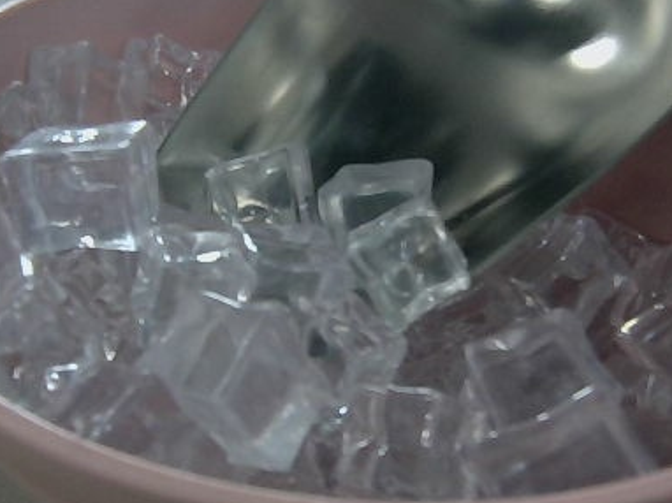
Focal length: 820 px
Find which of the spot at pixel x=219, y=449 and the spot at pixel x=92, y=447 lies farther from the camera.
spot at pixel x=219, y=449
Please compute the straight-line distance between the spot at pixel x=657, y=160 and the spot at pixel x=382, y=81. [inches] Just the number.
2.9
Can you tell how far the spot at pixel x=306, y=116 is from the camera? [inches] Just the number.
7.8
The spot at pixel x=333, y=51 is less than 20 inches from camera, true? True or false?
true
Compute the norm of the vector from the spot at pixel x=92, y=447 to the spot at pixel x=333, y=51. [inches] Just the number.
4.9
